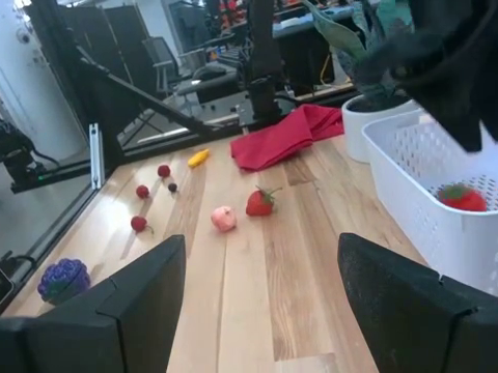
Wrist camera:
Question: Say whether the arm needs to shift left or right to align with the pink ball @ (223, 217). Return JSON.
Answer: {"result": "left"}

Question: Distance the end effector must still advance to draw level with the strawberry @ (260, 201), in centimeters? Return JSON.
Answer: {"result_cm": 29.4}

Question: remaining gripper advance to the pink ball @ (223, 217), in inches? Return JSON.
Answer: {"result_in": 10.9}

